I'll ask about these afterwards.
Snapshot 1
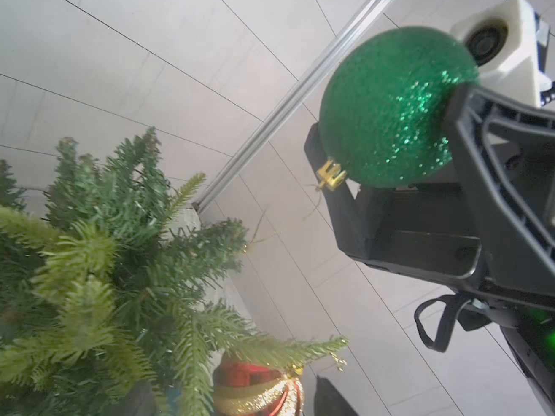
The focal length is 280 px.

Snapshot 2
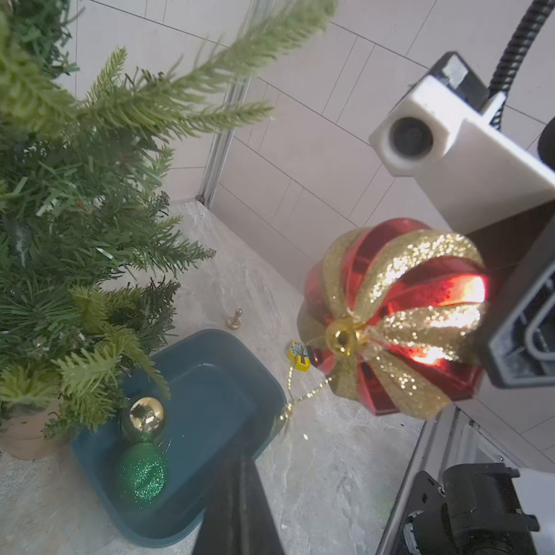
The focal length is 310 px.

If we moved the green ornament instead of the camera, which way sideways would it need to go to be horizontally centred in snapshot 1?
left
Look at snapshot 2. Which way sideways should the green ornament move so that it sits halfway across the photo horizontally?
right
